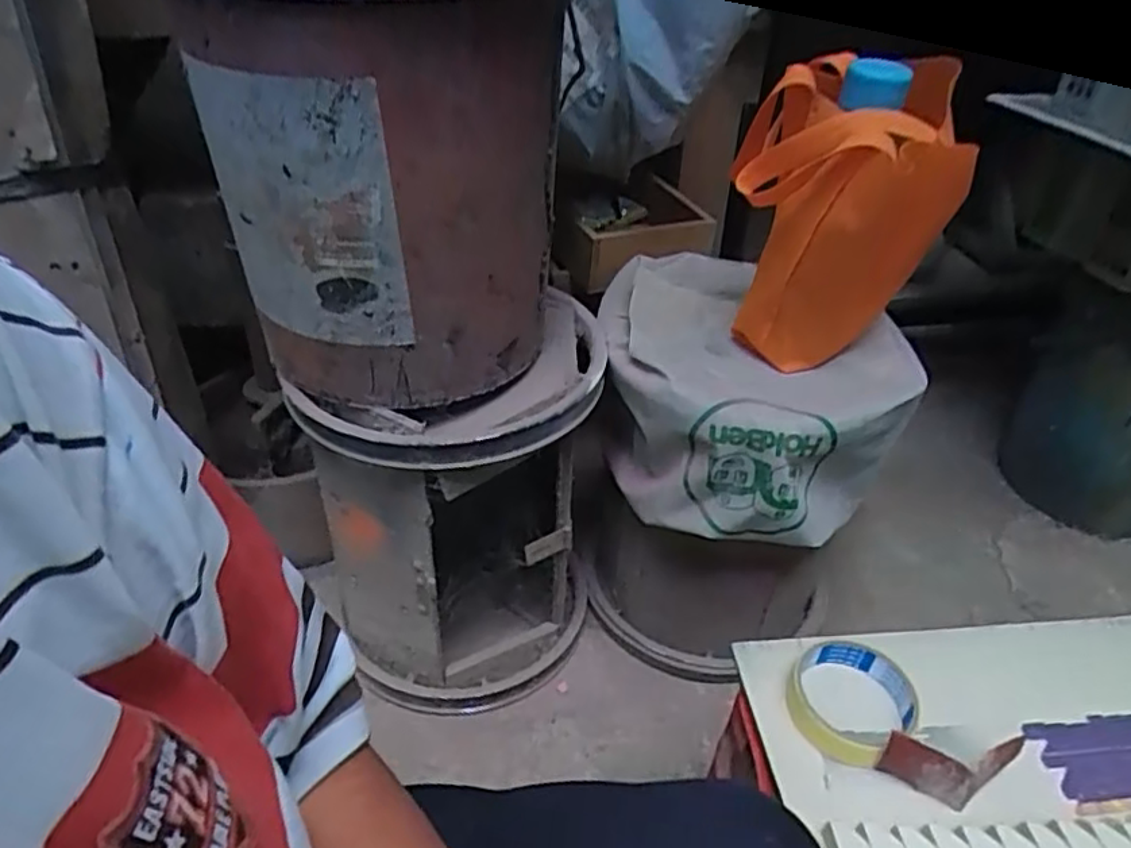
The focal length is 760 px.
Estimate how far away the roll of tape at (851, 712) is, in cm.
53.0
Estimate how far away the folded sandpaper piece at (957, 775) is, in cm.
47.9
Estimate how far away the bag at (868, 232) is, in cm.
65.3
